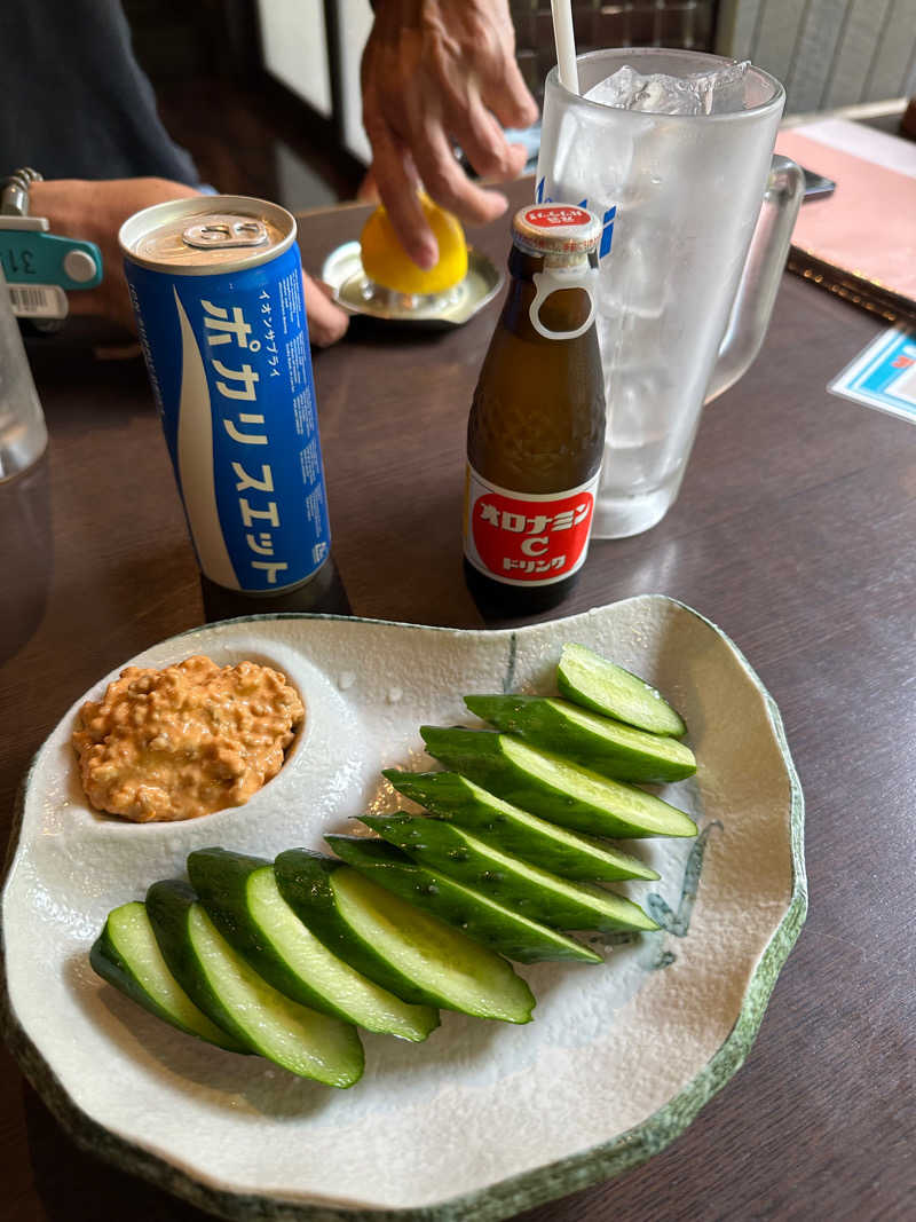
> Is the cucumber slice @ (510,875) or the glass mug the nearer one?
the cucumber slice
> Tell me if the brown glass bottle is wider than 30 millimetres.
yes
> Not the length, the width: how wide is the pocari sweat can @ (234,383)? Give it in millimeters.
~47 millimetres
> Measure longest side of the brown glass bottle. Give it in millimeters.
~133 millimetres
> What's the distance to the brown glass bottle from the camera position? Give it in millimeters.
~366 millimetres
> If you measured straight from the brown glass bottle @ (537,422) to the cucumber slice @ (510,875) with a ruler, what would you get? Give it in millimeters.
~148 millimetres
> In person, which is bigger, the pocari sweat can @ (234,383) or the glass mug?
the glass mug
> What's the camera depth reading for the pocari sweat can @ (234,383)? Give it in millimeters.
~339 millimetres
